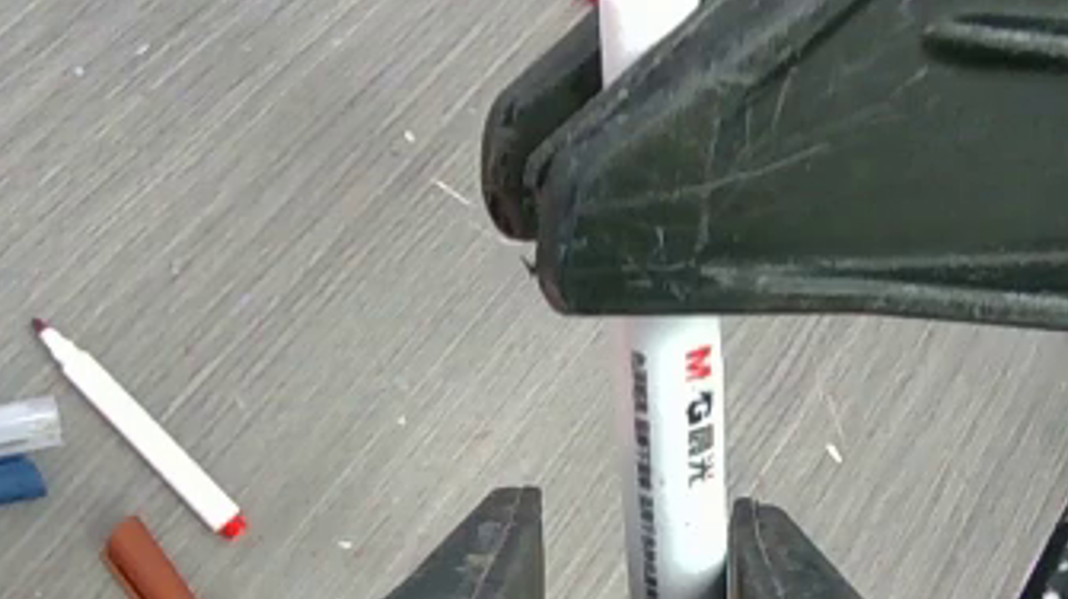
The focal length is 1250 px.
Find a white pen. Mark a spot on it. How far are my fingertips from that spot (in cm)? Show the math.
Where the fingertips would meet: at (629, 516), depth ≈ 14.9 cm
White pen: at (160, 450), depth ≈ 37.2 cm
Forward = object depth - fingertip depth = 37.2 - 14.9 = 22.3 cm
Right of the fingertips ≈ -14.3 cm
Down from the fingertips ≈ 0.6 cm
Total distance = √(forward² + right² + down²) = √(22.3² + (-14.3)² + 0.6²) = 26.5 cm
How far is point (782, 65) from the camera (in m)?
0.095
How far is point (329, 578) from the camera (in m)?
0.388
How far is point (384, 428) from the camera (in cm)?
40.9
